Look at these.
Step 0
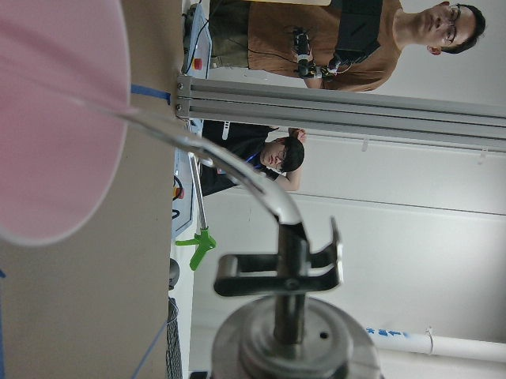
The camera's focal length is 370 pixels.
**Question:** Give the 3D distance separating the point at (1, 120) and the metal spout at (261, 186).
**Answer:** 5.0 inches.

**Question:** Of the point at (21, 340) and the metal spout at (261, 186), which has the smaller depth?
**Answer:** The metal spout at (261, 186).

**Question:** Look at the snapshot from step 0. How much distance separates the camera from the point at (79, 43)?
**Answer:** 4.8 inches.

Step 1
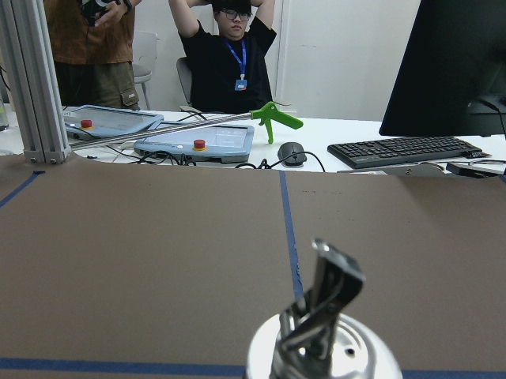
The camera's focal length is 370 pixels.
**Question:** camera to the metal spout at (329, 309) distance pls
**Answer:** 4.2 inches.

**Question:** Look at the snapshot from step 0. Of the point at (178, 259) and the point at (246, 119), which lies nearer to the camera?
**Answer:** The point at (246, 119).

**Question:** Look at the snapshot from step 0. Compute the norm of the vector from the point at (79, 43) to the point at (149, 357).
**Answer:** 23.1 inches.

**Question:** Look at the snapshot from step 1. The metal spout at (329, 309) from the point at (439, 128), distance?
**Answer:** 30.1 inches.

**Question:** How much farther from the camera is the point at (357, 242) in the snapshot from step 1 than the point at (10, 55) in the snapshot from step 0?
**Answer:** 13.4 inches.

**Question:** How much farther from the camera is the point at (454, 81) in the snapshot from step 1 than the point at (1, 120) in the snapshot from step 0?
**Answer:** 22.7 inches.

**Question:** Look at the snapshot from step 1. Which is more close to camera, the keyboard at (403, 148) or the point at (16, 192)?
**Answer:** The point at (16, 192).

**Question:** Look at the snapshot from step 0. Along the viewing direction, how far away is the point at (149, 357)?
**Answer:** 23.5 inches.

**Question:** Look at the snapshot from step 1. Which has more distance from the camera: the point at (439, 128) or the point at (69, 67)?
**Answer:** The point at (69, 67).

